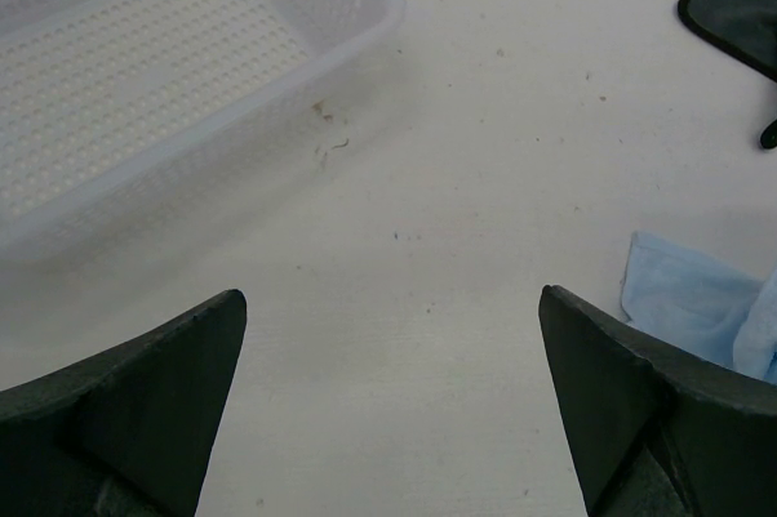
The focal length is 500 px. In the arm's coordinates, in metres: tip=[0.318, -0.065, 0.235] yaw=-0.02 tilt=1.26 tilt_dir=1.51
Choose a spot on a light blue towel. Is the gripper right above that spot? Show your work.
Light blue towel: pixel (720, 316)
Going straight down, the gripper lands at: (360, 373)
Gap right in the picture ≈ 0.294 m
Gap up in the picture ≈ 0.049 m
Picture right, in the arm's axes = (cos(yaw), sin(yaw)) = (cos(-0.02), sin(-0.02)) = (1.000, -0.020)
Picture up, in the arm's axes = (-sin(yaw), cos(yaw)) = (0.020, 1.000)
Move = gap right × picture right + gap up × picture up = 0.294 × (1.000, -0.020) + 0.049 × (0.020, 1.000) = (0.295, 0.043) m
Target = tip + move = (0.318, -0.065) + (0.295, 0.043) = (0.613, -0.022) m
Length of the move = √(0.295² + 0.043²) = 0.298 m
Lined up (within 0.02 m)? 0.298 ≥ 0.02, so no
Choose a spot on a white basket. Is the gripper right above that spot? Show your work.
White basket: pixel (171, 26)
Going straight down, the gripper lands at: (360, 373)
Gap right in the picture ≈ -0.179 m
Gap up in the picture ≈ 0.281 m
Picture right, in the arm's axes = (cos(yaw), sin(yaw)) = (cos(-0.02), sin(-0.02)) = (1.000, -0.020)
Picture up, in the arm's axes = (-sin(yaw), cos(yaw)) = (0.020, 1.000)
Move = gap right × picture right + gap up × picture up = -0.179 × (1.000, -0.020) + 0.281 × (0.020, 1.000) = (-0.173, 0.285) m
Target = tip + move = (0.318, -0.065) + (-0.173, 0.285) = (0.145, 0.220) m
Length of the move = √((-0.173)² + 0.285²) = 0.333 m
Lined up (within 0.02 m)? 0.333 ≥ 0.02, so no
